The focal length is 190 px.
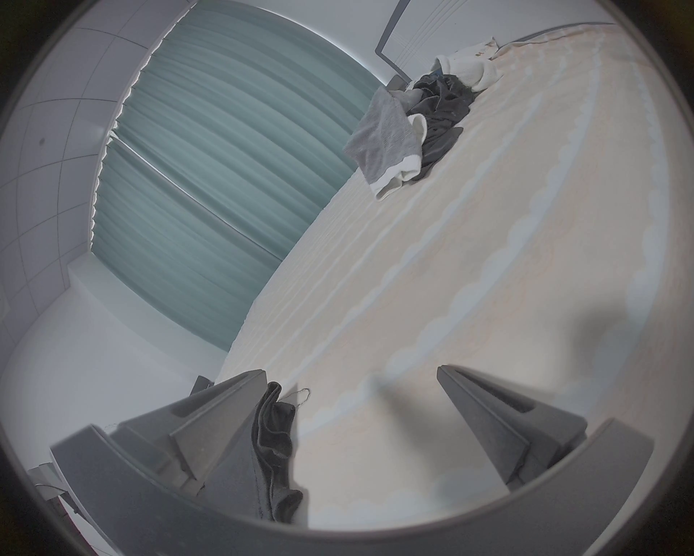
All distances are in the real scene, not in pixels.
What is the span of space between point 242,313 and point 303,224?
123.3 centimetres

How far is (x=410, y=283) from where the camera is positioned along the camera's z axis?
14.7cm

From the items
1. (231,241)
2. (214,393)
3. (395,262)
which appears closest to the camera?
(214,393)

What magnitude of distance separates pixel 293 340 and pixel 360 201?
36.1 cm

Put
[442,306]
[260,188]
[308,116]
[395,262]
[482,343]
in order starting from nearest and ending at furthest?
[482,343] < [442,306] < [395,262] < [308,116] < [260,188]

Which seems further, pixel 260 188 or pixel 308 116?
pixel 260 188

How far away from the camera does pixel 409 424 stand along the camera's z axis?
0.082 metres

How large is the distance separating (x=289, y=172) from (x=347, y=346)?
5.095 ft

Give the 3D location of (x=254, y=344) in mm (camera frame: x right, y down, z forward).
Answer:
(-276, 198, 511)

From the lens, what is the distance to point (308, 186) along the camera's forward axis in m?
1.413

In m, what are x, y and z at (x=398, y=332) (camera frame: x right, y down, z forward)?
(0.037, 0.039, 0.129)

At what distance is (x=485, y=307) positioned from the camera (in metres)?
0.087

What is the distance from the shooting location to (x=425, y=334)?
4.31 inches

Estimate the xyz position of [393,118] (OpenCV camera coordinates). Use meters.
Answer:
(0.076, -0.259, 0.242)

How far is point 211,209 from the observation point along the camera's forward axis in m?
1.375

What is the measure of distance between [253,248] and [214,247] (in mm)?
401

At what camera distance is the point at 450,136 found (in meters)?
0.219

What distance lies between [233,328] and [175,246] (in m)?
1.146

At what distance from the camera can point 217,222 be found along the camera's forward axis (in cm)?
143.8

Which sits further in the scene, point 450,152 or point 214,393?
point 450,152

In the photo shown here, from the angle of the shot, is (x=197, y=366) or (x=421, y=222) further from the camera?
(x=197, y=366)

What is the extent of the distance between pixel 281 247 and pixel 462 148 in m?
1.629

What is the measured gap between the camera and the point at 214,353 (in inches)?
80.16
